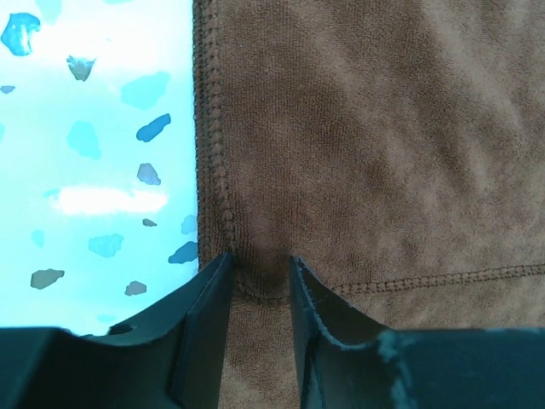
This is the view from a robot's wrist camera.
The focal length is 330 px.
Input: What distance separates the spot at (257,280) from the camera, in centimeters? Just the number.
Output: 16.0
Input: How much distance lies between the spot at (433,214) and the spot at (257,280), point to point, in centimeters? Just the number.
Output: 9.3
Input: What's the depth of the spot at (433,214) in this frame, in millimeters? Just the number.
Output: 165
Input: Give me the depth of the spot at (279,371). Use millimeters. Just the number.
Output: 182
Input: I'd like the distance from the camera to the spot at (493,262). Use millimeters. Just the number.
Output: 180
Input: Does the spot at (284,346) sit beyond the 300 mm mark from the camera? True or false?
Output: false
